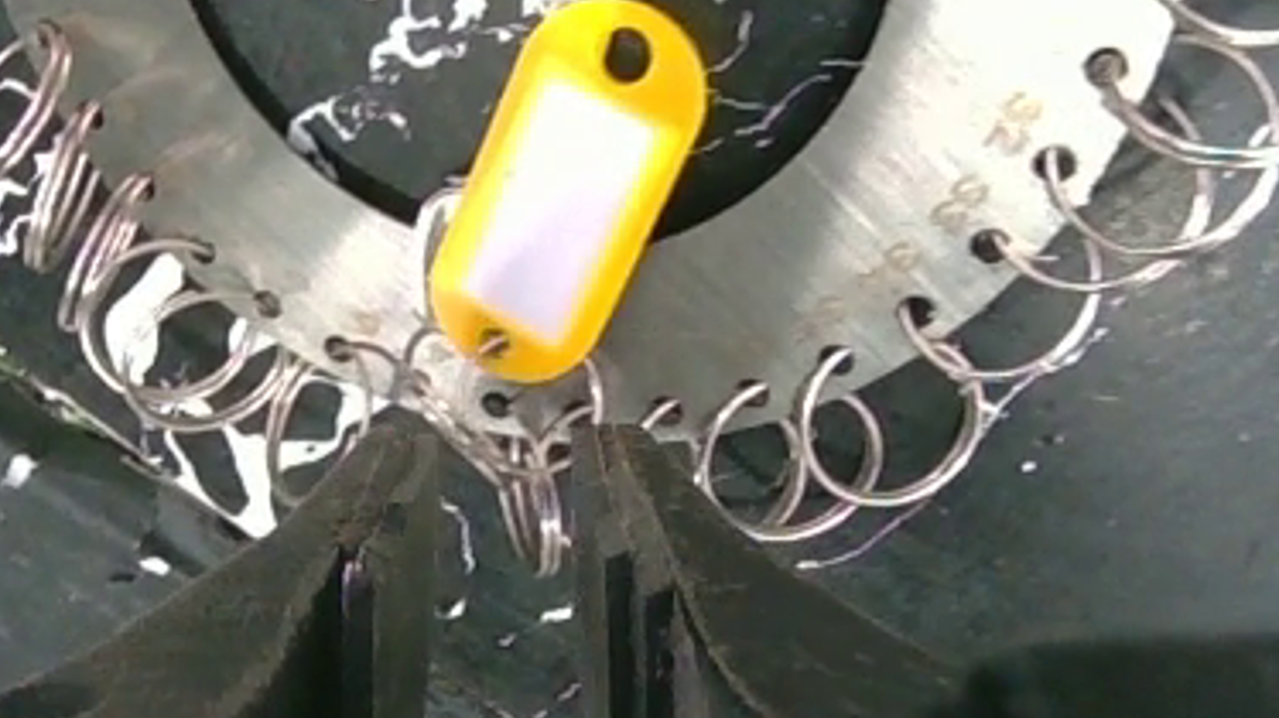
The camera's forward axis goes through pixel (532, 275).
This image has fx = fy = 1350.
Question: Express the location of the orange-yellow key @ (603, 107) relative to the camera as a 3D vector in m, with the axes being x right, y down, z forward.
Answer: (0.008, -0.019, 0.149)

